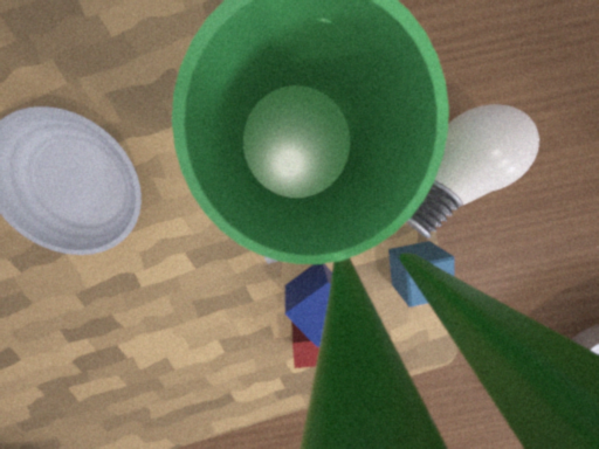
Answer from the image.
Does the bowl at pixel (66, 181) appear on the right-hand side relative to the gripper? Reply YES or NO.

NO

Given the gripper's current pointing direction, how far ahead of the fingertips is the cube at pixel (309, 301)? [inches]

Around 1.4 inches to go.

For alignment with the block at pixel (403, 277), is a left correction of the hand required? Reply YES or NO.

NO

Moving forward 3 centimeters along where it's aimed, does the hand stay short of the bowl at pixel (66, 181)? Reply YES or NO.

YES

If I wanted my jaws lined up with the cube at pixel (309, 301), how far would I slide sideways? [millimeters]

Should be 24 millimeters to the left.

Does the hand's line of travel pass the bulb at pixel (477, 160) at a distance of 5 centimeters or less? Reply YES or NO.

NO

